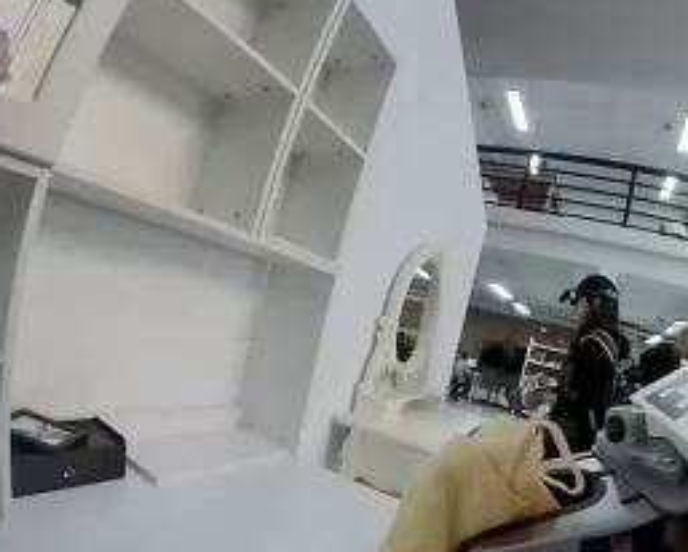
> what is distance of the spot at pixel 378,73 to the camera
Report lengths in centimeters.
about 115.7 centimeters
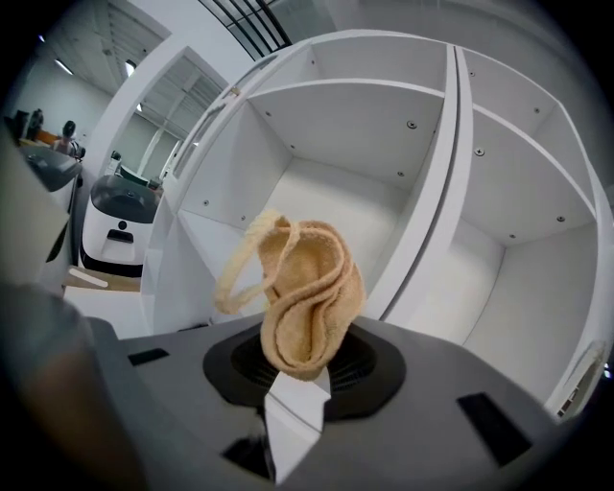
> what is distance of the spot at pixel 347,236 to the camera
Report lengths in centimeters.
about 34.7 centimeters
